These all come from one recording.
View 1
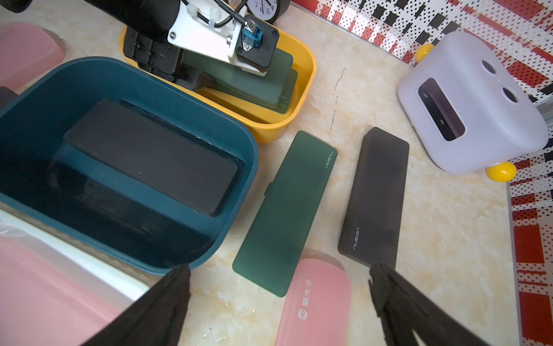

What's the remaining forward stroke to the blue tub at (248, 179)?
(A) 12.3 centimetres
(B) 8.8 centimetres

(A)

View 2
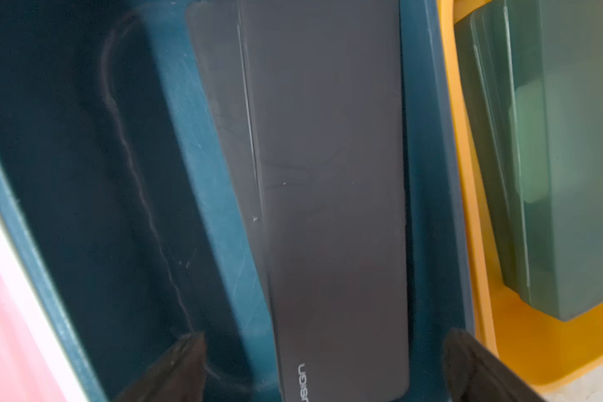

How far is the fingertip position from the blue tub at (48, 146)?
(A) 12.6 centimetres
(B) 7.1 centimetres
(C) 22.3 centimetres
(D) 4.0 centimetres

(A)

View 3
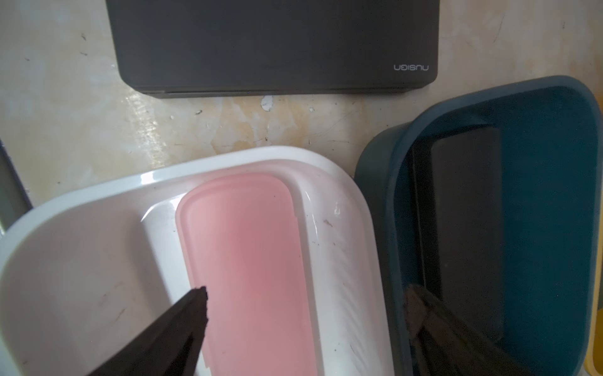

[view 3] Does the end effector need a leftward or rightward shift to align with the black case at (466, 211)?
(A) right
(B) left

(A)

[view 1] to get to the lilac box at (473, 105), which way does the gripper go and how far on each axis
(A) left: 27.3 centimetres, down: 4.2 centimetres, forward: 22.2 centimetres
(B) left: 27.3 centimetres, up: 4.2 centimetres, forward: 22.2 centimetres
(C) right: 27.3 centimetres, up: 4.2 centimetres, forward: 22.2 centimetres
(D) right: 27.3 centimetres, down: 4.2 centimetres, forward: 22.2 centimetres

(C)

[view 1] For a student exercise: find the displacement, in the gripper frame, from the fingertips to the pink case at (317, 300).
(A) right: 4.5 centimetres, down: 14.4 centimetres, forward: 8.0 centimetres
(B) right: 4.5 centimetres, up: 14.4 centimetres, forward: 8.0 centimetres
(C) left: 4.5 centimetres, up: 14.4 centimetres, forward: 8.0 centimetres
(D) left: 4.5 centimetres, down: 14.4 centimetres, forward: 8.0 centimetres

(A)

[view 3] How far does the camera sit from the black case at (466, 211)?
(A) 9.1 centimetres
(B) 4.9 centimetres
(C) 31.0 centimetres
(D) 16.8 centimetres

(D)

